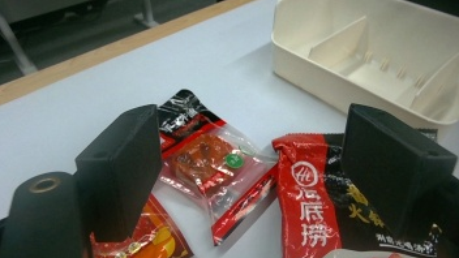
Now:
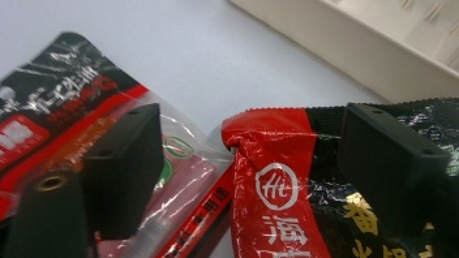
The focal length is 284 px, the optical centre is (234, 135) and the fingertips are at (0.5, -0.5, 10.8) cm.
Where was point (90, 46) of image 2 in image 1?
[194, 97]
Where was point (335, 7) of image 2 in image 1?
[345, 78]
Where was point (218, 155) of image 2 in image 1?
[268, 159]
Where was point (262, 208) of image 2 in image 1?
[295, 184]
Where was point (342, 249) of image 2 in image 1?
[342, 205]
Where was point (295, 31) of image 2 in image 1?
[319, 92]
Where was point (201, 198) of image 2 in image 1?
[257, 180]
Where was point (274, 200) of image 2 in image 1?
[302, 181]
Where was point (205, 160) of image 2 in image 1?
[261, 161]
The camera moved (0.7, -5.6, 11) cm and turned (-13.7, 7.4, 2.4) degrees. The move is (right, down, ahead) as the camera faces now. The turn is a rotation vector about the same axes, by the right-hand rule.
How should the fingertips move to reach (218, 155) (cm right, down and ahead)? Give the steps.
Same point in image 1: (268, 159)
Lens distortion: small
Without the rotation = (268, 159) rotated by (13.7, -7.4, -2.4) degrees = (231, 90)
Shift in y = 90 - 155 = -65 px
Pixels from centre = 90 - 135 = -45 px
Depth = (focal length * move down - pixels from centre * move ahead) / shift = (284 * (-5.6) - (-45) * 11) / (-65) = (-1590.4 - (-495)) / (-65) = -1095.4 / (-65) = 16.9 cm
Right of the camera = (x - centre x) * depth / focal length = (218 - 234) * 16.9 / 284 = -1.0 cm
Down from the camera = (y - centre y) * depth / focal length = (155 - 135) * 16.9 / 284 = 1.2 cm
Offset = (right, down, depth) - fingertips = (-1.0, 1.2, 16.9) - (0.5, -0.5, 10.8) = (-1.5, 1.7, 6.1) cm
If I closed now, would that point be between the fingertips? no
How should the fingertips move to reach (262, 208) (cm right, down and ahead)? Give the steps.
Same point in image 1: (295, 184)
Lens distortion: small
Without the rotation = (295, 184) rotated by (13.7, -7.4, -2.4) degrees = (257, 113)
Shift in y = 113 - 208 = -95 px
Pixels from centre = 113 - 135 = -22 px
Depth = (focal length * move down - pixels from centre * move ahead) / shift = (284 * (-5.6) - (-22) * 11) / (-95) = (-1590.4 - (-242)) / (-95) = -1348.4 / (-95) = 14.2 cm
Right of the camera = (x - centre x) * depth / focal length = (262 - 234) * 14.2 / 284 = 1.4 cm
Down from the camera = (y - centre y) * depth / focal length = (208 - 135) * 14.2 / 284 = 3.6 cm
Offset = (right, down, depth) - fingertips = (1.4, 3.6, 14.2) - (0.5, -0.5, 10.8) = (0.9, 4.1, 3.4) cm
If I closed now, would that point be between the fingertips? no
